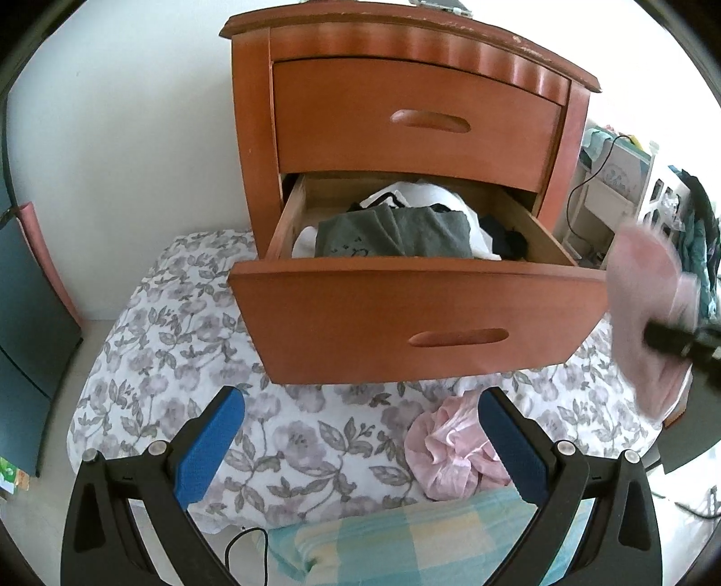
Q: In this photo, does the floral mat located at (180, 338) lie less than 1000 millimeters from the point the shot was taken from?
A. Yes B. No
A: A
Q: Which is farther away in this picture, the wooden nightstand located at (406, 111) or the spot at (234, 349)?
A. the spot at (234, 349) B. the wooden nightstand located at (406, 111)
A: A
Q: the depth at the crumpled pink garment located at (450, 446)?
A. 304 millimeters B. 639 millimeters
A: A
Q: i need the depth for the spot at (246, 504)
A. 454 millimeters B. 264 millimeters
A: B
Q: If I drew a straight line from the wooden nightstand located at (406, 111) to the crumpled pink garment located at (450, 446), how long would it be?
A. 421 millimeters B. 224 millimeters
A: A
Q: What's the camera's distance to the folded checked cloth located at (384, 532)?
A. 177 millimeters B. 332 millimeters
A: A
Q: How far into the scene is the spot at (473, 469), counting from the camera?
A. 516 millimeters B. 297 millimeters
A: B
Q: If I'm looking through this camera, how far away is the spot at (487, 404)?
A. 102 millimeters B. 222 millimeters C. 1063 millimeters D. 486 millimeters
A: A
